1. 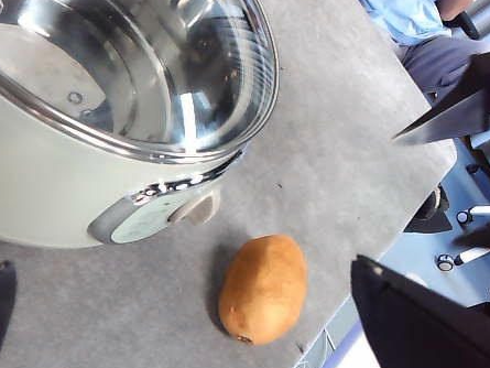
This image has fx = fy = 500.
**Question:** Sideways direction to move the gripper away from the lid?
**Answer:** Right.

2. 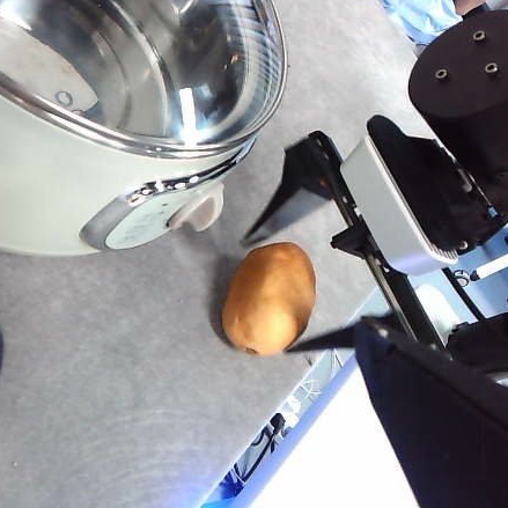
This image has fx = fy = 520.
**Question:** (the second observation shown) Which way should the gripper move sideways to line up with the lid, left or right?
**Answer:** Left.

